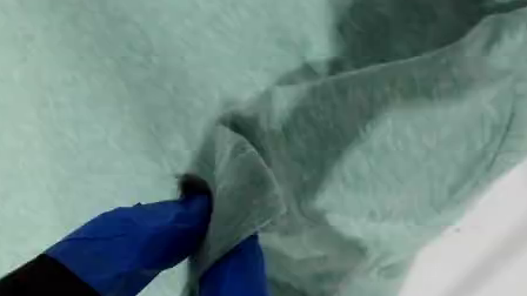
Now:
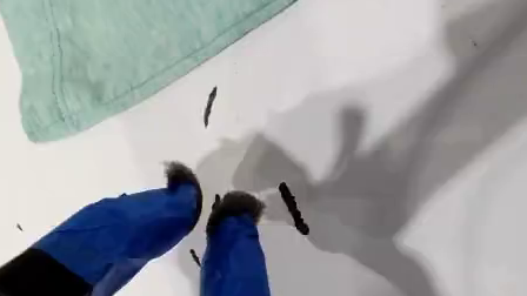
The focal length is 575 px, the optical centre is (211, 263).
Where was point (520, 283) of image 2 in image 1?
out of view
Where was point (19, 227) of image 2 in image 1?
out of view
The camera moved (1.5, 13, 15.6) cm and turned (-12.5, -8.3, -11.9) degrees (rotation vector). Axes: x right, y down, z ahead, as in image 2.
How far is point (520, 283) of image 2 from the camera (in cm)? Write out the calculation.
In image 1: out of view, so can't triangulate
Estimated depth ≈ 15.1 cm
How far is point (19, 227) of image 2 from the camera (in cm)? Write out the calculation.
In image 1: out of view, so can't triangulate
Estimated depth ≈ 25.3 cm
